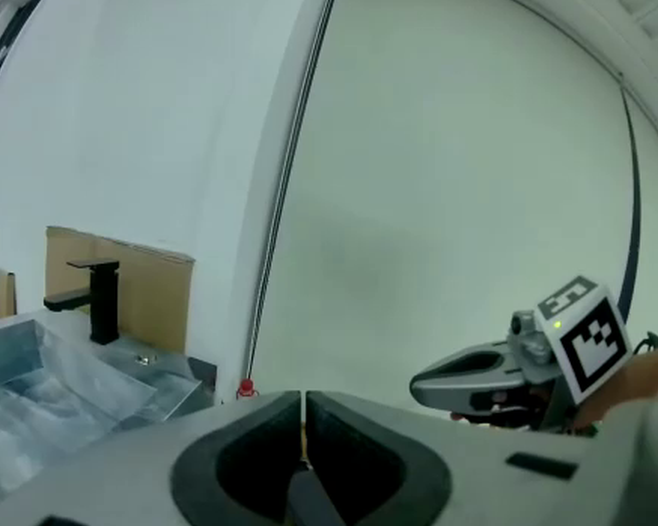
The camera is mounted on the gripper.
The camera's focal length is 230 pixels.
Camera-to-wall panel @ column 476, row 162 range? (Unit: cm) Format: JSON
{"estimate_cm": 61.7}
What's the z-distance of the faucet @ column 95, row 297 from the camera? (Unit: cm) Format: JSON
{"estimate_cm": 29.9}
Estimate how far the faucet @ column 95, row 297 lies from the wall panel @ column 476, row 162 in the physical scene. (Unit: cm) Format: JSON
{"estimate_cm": 102.0}
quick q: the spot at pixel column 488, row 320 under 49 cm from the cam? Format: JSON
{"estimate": false}
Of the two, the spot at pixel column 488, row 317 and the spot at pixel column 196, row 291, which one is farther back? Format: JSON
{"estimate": "spot at pixel column 488, row 317"}
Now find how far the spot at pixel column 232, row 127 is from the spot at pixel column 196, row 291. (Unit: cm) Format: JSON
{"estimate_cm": 35.4}
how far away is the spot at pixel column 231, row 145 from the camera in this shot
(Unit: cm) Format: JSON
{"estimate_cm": 41.0}
